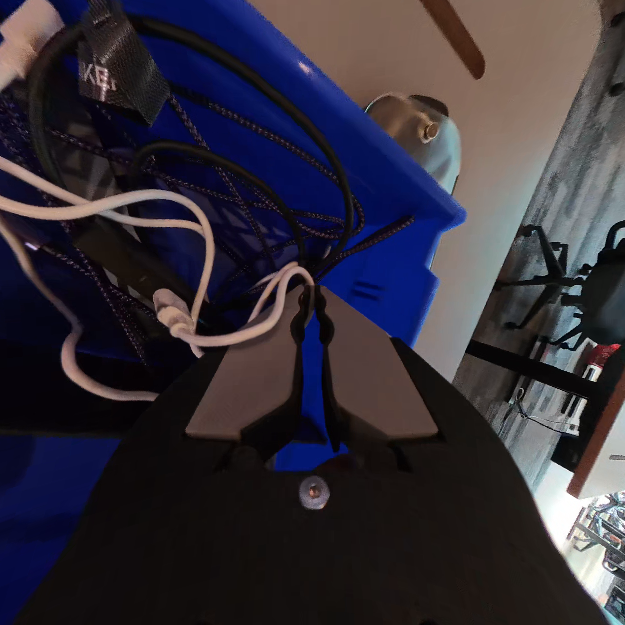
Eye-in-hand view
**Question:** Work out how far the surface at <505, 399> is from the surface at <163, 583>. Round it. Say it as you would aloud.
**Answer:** two hundred fifty-nine centimetres

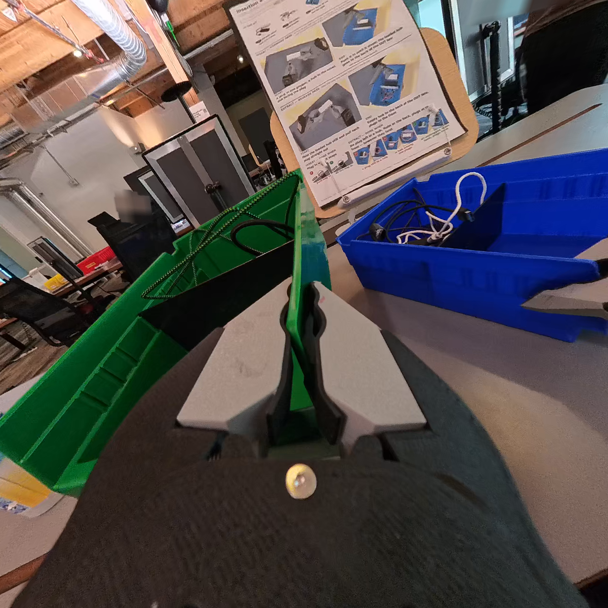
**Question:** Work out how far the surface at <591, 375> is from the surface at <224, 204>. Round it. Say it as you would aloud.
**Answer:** eighty-nine centimetres

